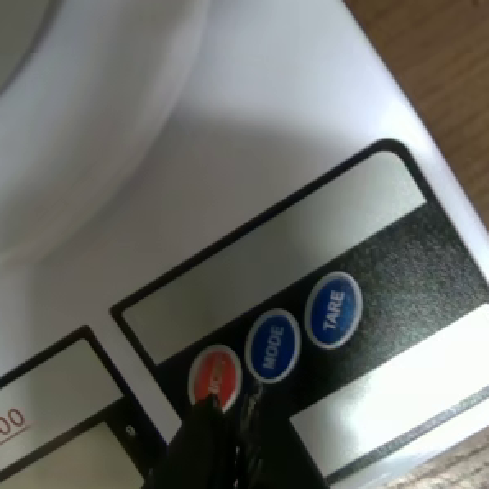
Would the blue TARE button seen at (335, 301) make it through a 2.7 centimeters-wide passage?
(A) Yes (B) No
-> A
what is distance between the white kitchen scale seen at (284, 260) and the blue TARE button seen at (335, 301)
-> 1.3 centimeters
